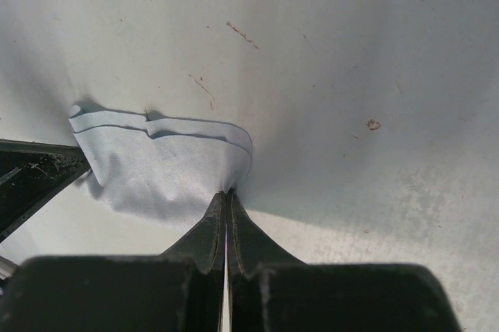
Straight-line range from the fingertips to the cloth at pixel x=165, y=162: 39 mm.
